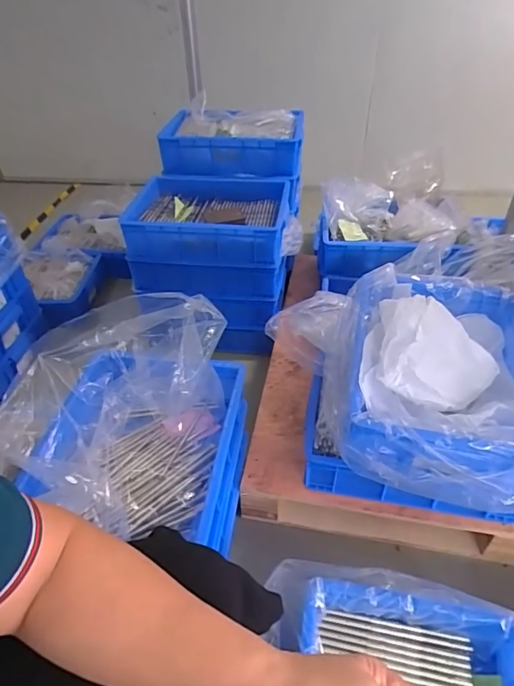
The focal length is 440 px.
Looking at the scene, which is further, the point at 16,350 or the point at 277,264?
the point at 16,350

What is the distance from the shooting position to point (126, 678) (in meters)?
0.32

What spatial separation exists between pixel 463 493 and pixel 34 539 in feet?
1.88

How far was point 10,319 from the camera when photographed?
1.21 meters

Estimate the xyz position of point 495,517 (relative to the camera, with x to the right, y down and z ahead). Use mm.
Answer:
(430, 315, 797)

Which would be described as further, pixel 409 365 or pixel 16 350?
pixel 16 350

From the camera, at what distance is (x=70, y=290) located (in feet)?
4.74

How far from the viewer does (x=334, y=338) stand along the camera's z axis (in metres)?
0.91

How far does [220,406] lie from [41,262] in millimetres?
1052

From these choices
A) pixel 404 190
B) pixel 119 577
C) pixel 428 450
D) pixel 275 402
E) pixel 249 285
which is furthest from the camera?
pixel 404 190

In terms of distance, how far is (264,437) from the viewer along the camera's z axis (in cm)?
96.1

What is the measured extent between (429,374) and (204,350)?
363 millimetres

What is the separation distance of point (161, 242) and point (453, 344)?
722 millimetres

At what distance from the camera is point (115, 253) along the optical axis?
158.8 centimetres

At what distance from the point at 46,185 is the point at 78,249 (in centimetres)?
114.6

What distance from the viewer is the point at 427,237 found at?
1084 millimetres

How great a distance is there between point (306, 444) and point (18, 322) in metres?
0.92

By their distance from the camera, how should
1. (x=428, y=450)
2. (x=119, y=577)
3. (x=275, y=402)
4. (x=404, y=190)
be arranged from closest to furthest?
(x=119, y=577)
(x=428, y=450)
(x=275, y=402)
(x=404, y=190)

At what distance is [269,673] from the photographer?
303mm

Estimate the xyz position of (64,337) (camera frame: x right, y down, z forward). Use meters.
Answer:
(-0.305, -0.009, 0.700)

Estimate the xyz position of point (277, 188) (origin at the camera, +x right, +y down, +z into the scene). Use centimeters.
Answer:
(5.9, -44.1, 125.8)

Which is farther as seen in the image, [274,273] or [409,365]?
[274,273]

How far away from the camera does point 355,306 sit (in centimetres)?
91.5
